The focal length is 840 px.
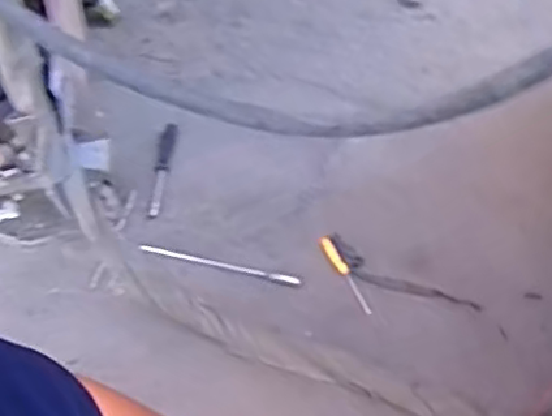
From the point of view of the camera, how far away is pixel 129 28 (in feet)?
4.678

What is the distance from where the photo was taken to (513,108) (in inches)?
47.22

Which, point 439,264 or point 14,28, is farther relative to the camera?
point 439,264

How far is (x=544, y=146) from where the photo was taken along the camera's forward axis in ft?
3.858

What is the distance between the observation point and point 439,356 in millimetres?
1094

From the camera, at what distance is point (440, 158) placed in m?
1.180

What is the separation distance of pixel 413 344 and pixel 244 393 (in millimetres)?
230

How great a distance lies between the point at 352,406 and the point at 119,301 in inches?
13.47

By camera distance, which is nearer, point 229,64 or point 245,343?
point 245,343

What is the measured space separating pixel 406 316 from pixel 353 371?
13.2 cm

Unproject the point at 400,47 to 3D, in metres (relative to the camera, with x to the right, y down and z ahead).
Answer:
(0.213, -0.275, 1.457)

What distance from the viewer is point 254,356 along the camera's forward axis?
1058 millimetres

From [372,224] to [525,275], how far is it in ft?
0.692

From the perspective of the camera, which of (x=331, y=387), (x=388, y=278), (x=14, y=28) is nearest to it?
(x=14, y=28)

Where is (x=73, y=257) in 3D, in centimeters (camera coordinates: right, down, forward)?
(-28.3, 6.9, 115.9)

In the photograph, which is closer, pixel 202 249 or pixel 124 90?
pixel 202 249

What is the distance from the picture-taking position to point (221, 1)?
1446 millimetres

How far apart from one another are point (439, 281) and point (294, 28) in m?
0.543

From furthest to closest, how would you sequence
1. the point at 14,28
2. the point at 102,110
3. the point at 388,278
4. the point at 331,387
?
the point at 102,110 → the point at 388,278 → the point at 331,387 → the point at 14,28

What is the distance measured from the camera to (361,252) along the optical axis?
1155 millimetres

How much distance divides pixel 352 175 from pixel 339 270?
141mm

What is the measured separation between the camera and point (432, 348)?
3.606ft

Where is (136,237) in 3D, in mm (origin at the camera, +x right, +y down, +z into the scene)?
(-203, 43, 1202)
